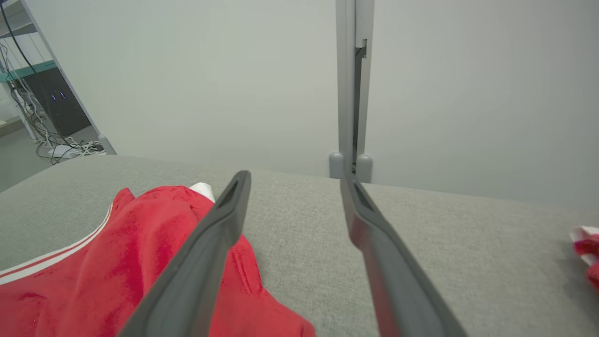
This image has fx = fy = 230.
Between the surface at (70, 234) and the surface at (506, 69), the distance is 680 millimetres.
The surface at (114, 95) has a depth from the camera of 751 millimetres.
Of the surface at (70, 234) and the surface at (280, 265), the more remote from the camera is the surface at (70, 234).
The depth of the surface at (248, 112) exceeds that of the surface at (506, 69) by 233 millimetres.
